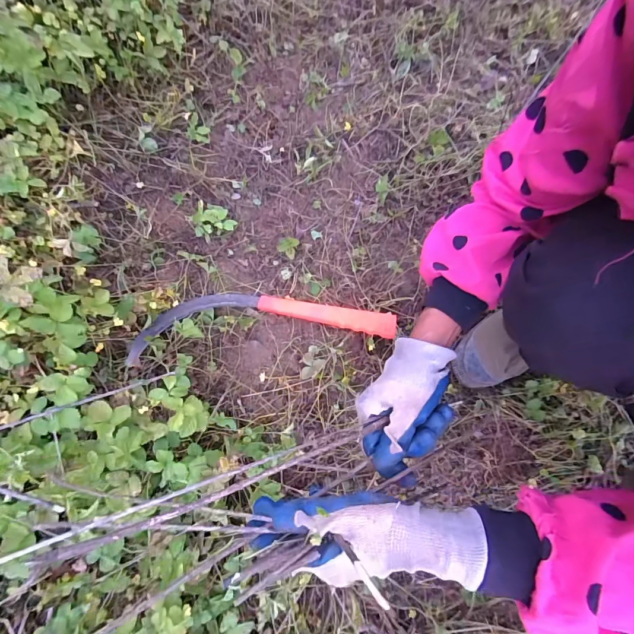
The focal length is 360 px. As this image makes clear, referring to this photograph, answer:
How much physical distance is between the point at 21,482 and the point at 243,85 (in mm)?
627

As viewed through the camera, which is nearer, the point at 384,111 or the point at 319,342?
the point at 319,342

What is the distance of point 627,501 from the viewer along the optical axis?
10.80 inches

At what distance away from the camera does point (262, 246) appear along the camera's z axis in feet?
1.849

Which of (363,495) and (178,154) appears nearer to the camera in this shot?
(363,495)

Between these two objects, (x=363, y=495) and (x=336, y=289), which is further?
(x=336, y=289)

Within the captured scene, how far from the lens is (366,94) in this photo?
58.7 cm

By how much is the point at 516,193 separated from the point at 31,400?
0.536 m

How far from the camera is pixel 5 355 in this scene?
374 millimetres

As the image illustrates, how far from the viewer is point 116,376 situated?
0.459 metres

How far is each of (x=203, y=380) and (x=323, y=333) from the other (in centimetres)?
18.5

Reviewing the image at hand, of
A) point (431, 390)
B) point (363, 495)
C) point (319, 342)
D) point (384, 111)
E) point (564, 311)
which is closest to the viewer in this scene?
point (564, 311)

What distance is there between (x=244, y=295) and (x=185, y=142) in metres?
0.244

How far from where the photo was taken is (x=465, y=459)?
0.509 metres

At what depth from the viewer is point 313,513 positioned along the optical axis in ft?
0.894

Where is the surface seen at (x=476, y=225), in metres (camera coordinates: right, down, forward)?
(0.156, -0.089, 0.349)

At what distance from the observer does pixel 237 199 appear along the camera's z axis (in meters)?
0.565

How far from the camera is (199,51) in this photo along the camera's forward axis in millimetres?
557

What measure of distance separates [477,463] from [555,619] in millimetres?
297

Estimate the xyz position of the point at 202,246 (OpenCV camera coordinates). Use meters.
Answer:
(-0.173, -0.107, 0.540)

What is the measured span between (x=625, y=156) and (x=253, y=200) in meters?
0.473

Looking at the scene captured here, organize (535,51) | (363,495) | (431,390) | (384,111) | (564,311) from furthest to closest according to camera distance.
(535,51)
(384,111)
(431,390)
(363,495)
(564,311)

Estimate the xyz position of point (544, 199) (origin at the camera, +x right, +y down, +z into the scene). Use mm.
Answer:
(192, -99, 301)
